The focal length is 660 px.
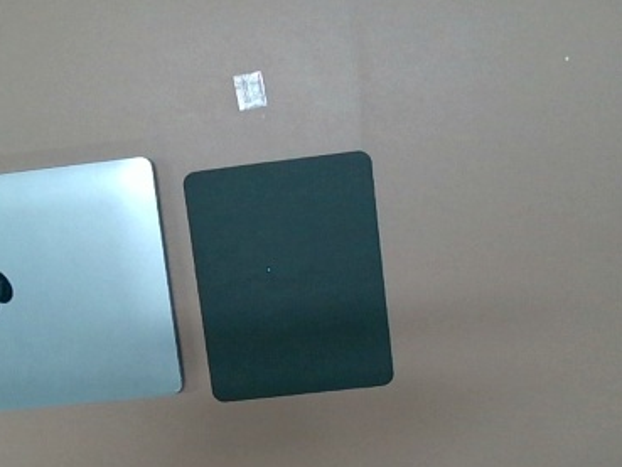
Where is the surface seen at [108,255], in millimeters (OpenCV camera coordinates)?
(-176, 19, 559)

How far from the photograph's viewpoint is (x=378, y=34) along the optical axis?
0.55 m

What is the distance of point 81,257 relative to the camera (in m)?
0.56

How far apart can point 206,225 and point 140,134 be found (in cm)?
9.6

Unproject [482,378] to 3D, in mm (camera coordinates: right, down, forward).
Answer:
(151, 128, 580)

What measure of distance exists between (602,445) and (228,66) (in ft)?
1.53

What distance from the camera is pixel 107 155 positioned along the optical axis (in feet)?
1.84

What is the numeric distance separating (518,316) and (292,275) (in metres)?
0.20

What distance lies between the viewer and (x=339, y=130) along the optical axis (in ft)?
1.84

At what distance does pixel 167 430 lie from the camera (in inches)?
22.90

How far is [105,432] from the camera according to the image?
0.58 metres

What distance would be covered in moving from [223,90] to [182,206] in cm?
10.5

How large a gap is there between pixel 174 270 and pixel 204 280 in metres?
0.03

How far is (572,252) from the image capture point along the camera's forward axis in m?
0.57

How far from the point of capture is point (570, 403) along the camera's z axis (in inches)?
22.95

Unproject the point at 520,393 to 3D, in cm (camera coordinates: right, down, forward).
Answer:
(18.4, 14.2, 58.2)

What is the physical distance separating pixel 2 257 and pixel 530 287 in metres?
0.46

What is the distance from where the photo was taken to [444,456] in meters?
0.59
